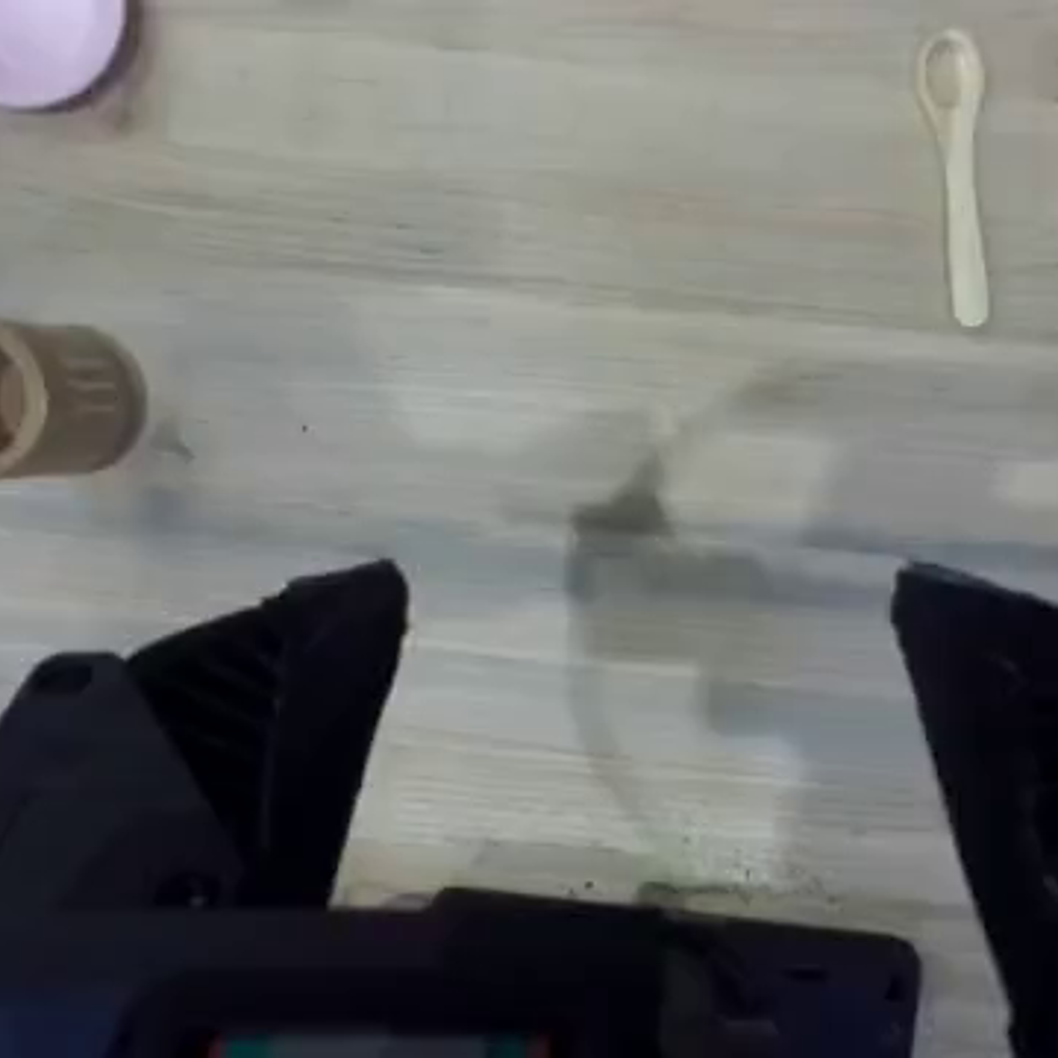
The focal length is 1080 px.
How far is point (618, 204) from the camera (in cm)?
41.7
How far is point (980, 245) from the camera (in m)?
0.413
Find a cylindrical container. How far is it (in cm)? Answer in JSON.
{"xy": [66, 398], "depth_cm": 38.3}
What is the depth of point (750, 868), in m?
0.440
